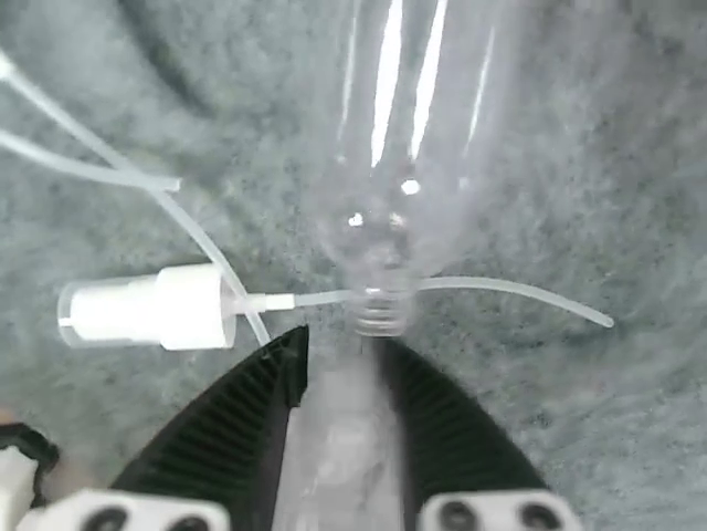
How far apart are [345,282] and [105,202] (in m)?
0.069

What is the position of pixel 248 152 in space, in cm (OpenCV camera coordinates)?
(-3.1, -3.0, 13.3)

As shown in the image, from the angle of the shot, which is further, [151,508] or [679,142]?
[679,142]

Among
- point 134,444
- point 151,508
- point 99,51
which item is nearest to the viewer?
point 151,508

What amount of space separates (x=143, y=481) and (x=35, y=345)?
0.094m

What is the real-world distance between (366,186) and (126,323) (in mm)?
73

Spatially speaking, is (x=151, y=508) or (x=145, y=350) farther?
(x=145, y=350)

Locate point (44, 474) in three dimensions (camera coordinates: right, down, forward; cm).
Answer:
(-10.8, 7.0, 16.9)

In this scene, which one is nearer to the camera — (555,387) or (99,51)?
(99,51)

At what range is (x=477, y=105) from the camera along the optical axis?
0.132 metres

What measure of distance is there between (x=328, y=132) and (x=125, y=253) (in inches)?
2.64

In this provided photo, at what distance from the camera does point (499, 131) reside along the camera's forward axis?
5.33 inches

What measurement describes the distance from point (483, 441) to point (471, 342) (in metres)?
0.065

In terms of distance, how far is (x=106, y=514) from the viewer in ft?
0.237

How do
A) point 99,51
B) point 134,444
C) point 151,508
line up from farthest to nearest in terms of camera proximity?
point 134,444 → point 99,51 → point 151,508

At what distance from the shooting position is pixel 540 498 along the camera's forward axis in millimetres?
79

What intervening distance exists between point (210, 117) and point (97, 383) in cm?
9.2

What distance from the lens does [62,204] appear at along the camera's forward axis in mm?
136

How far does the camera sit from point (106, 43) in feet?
0.398

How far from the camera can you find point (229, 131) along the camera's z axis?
131 millimetres

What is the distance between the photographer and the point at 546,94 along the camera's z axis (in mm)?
133

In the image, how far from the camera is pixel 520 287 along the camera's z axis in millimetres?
153

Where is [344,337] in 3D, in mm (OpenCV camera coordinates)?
(-6, 22, 156)
